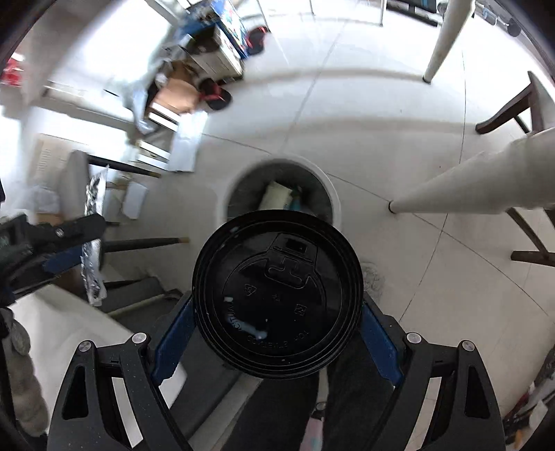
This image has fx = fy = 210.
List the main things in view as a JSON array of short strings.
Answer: ["black lid", "round bin", "tiled floor", "gripper fingers", "furniture legs"]
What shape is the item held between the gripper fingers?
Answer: It is round and flat, like a disc.
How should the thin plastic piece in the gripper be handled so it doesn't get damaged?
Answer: Grip gently by the rim; don't squeeze hard.
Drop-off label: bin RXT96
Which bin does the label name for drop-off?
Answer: Bin RXT96
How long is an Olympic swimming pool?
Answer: 50 metres
Looking at this photo, is the point located at (215, 94) farther from the camera than the black plastic cup lid located at (278, 295)? (Y/N)
Answer: Y
